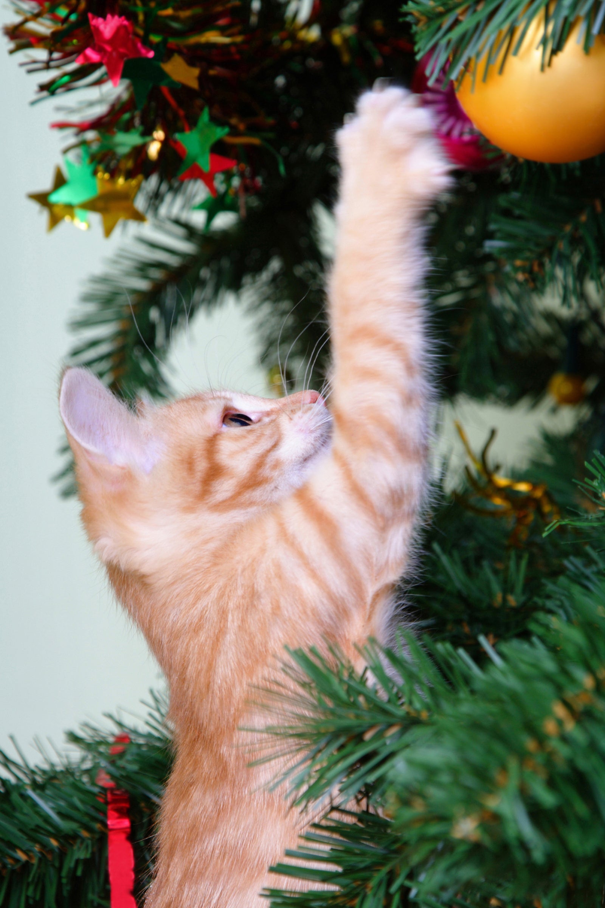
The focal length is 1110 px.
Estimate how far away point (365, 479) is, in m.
0.341
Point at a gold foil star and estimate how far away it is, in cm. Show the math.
Pixel: (115, 201)
Edge pixels: (103, 225), (139, 175)
Apparent span = √((139 − 103)² + (225 − 175)²) = 62 px
Actual span ≈ 2.3 cm
Depth = focal length × actual span ÷ apparent span = 1110 × 2.3 ÷ 62 = 41.2 cm
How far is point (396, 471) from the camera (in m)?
0.340
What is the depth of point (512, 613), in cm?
37.4
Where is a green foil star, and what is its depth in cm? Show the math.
Pixel: (200, 142)
Edge pixels: (180, 175), (208, 111)
Apparent span = √((208 − 180)² + (175 − 111)²) = 70 px
Actual span ≈ 2.4 cm
Depth = focal length × actual span ÷ apparent span = 1110 × 2.4 ÷ 70 = 38.1 cm
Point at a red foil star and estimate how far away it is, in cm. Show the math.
Pixel: (112, 44)
Edge pixels: (91, 13), (123, 66)
Apparent span = √((123 − 91)² + (66 − 13)²) = 62 px
Actual span ≈ 2.0 cm
Depth = focal length × actual span ÷ apparent span = 1110 × 2.0 ÷ 62 = 35.8 cm
